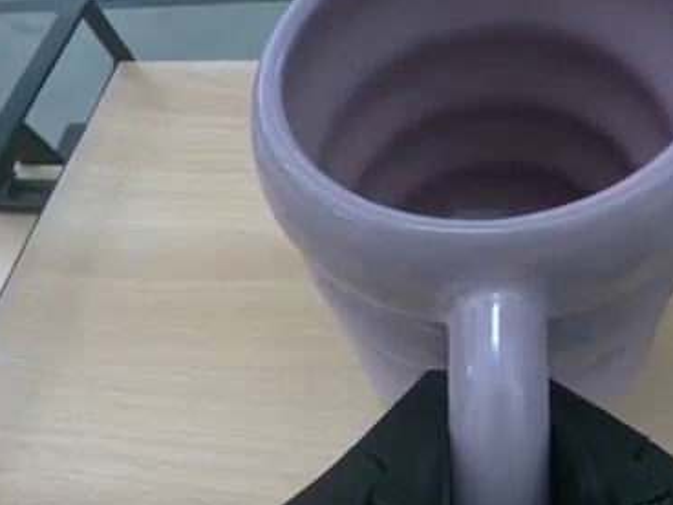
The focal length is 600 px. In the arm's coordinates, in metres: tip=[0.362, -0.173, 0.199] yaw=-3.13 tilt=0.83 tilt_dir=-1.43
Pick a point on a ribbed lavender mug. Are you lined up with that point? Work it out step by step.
Ribbed lavender mug: at (503, 94)
Spot straight below the gripper: (478, 389)
Offset right in the picture ~ 0.009 m
Offset up in the picture ~ 0.076 m
Picture right, in the arm's axes = (cos(yaw), sin(yaw)) = (cos(-3.13), sin(-3.13)) = (-1.000, -0.012)
Picture up, in the arm's axes = (-sin(yaw), cos(yaw)) = (0.012, -1.000)
Move = offset right * picture right + offset up * picture up = 0.009 * (-1.000, -0.012) + 0.076 * (0.012, -1.000) = (-0.008, -0.076) m
New position = tip + move = (0.362, -0.173) + (-0.008, -0.076) = (0.354, -0.249) m
Distance to move = sqrt((-0.008)**2 + (-0.076)**2) = 0.076 m
Lined up (within 0.02 m)? 0.076 >= 0.02, so no
